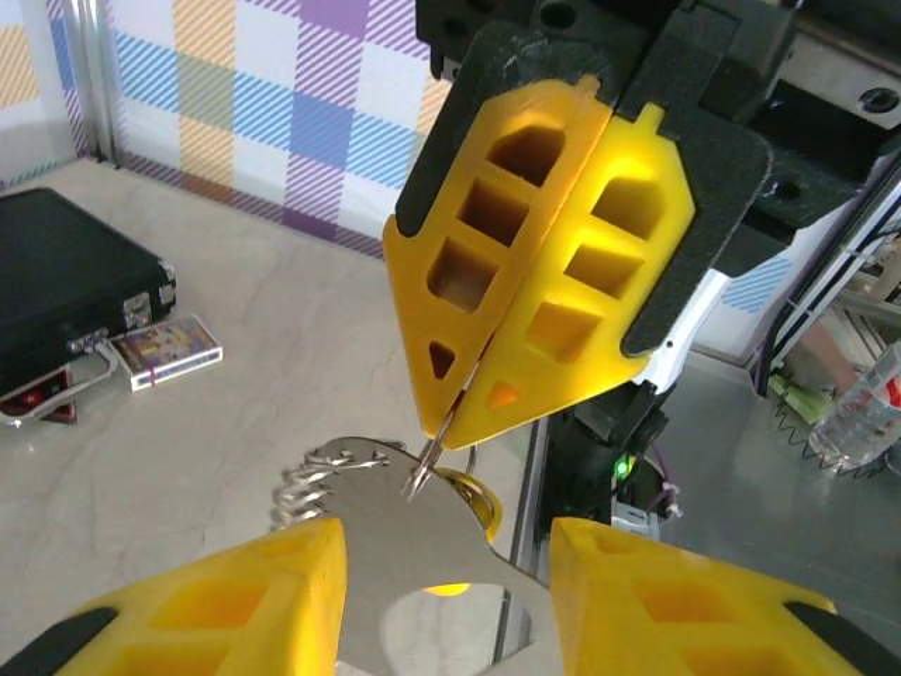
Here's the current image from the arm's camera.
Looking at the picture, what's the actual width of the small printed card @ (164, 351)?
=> Best guess: 8.5 centimeters.
